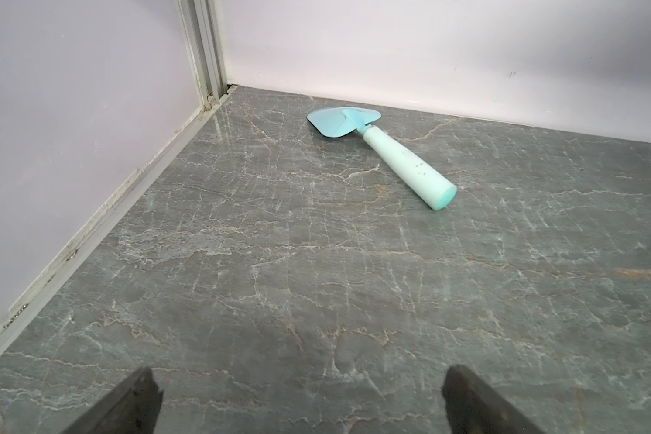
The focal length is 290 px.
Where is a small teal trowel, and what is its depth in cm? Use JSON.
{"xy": [336, 122], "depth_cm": 31.8}
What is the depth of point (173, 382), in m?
0.177
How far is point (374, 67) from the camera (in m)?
0.393
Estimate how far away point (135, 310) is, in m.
0.207
